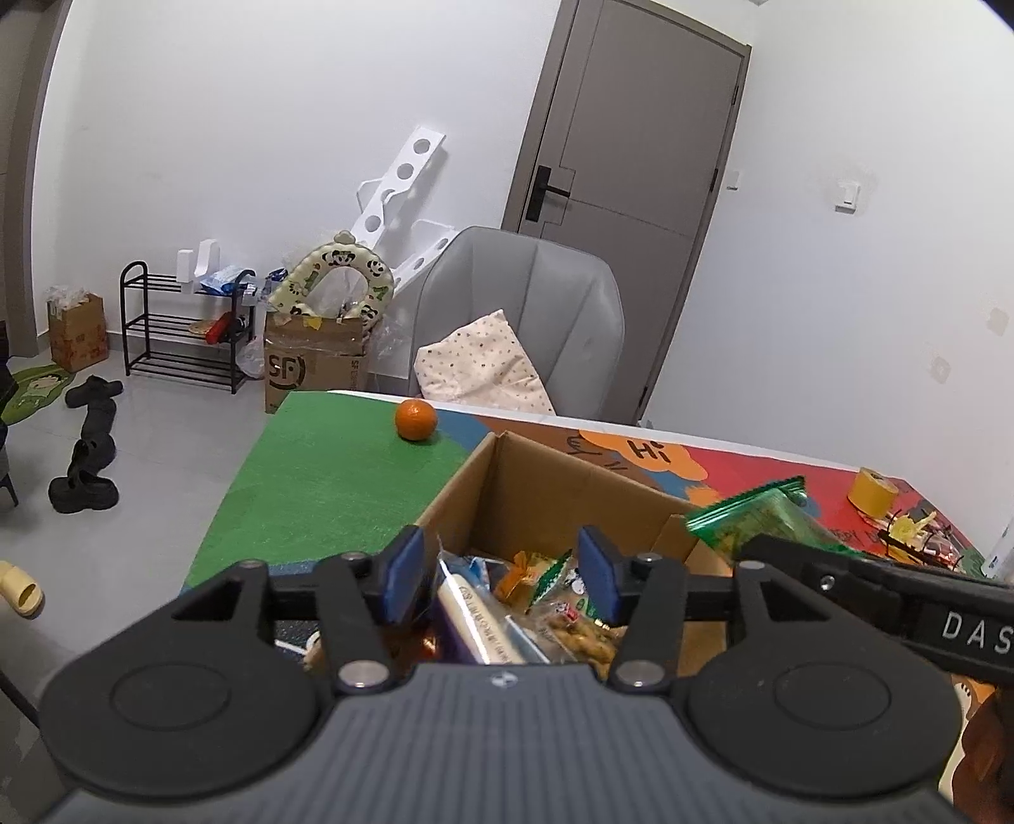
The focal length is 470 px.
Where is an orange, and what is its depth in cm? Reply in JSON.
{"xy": [417, 420], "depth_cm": 45.4}
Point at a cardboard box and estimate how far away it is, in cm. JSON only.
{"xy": [558, 495], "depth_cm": 30.2}
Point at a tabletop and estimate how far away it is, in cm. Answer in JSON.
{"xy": [330, 482], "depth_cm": 37.5}
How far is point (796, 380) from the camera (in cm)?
124.3
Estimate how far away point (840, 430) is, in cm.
104.6
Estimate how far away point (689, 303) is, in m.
1.939
